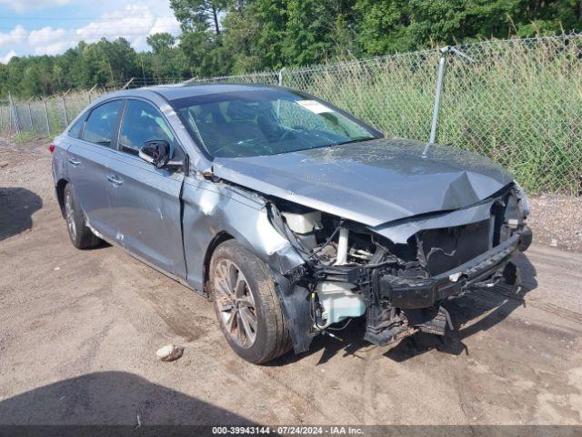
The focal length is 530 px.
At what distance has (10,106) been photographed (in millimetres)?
26953

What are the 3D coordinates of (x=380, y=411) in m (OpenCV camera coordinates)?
(0.50, 1.08, 2.99)

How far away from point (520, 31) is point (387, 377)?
1957 centimetres

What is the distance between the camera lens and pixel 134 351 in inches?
150

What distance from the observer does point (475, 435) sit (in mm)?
2764

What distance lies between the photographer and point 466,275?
308 cm

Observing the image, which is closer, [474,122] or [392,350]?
[392,350]

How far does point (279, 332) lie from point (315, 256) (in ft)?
1.80

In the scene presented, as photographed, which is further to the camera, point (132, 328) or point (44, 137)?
point (44, 137)

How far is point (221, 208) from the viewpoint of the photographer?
347 centimetres

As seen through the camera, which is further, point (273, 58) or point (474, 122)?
point (273, 58)

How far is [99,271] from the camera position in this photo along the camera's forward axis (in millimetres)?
5434

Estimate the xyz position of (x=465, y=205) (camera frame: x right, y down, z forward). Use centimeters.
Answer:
(101, -8, 310)

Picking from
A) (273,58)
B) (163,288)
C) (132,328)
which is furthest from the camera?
(273,58)

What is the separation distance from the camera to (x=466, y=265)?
3.16 m

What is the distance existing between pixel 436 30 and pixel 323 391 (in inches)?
869

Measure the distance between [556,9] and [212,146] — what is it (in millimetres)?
21118

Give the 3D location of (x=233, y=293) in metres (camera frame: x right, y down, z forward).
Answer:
(-0.38, 0.50, 3.54)

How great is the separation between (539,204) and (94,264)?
17.5ft

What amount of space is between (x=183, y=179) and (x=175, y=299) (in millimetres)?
1285

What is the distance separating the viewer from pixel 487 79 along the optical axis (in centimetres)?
766

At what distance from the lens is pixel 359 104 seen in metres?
9.02

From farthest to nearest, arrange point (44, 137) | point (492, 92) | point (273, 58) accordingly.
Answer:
point (273, 58) → point (44, 137) → point (492, 92)
